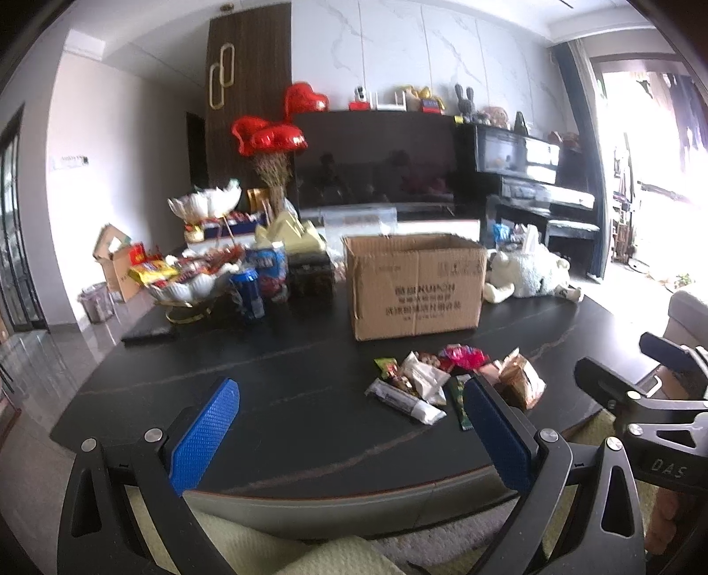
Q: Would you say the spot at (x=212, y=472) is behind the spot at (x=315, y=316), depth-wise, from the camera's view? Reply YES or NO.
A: NO
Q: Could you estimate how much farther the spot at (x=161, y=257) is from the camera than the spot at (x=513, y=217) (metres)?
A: 0.63 m
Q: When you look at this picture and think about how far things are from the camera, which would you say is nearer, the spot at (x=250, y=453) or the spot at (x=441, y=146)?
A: The spot at (x=250, y=453)
